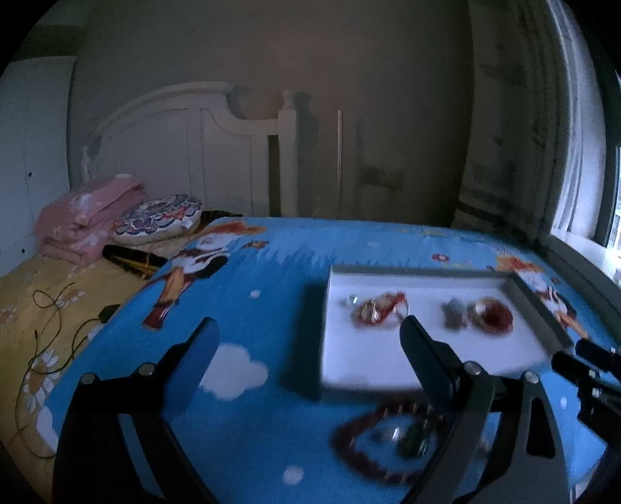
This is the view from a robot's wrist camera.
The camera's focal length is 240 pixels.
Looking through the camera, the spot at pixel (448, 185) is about 34 inches away.
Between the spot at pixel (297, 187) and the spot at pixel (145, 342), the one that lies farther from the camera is the spot at pixel (297, 187).
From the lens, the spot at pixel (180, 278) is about 12 inches away.
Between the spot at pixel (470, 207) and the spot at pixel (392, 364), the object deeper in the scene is the spot at pixel (470, 207).
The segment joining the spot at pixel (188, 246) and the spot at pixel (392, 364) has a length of 15 inches.
